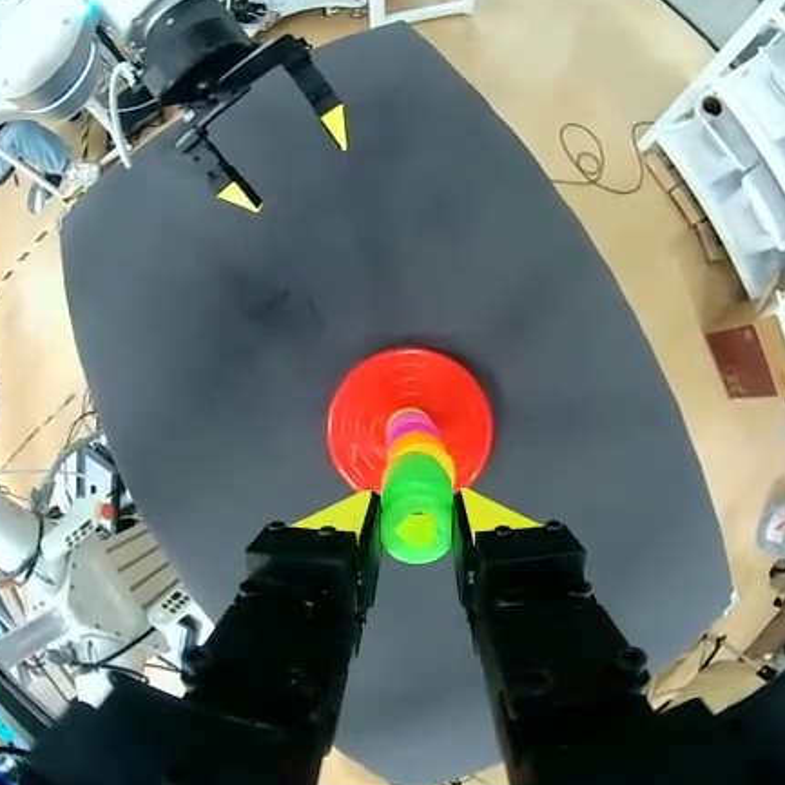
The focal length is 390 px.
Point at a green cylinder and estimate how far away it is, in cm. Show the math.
Position in the image: (417, 499)
Edge pixels: (381, 508), (454, 508)
Apparent size = 454 - 381 = 73 px
Actual size ≈ 2.2 cm
Depth = focal length * actual size / apparent size = 390 * 2.2 / 73 = 11.8 cm
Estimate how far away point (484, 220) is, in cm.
42.5
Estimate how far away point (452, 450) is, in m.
0.38
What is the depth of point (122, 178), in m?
0.40
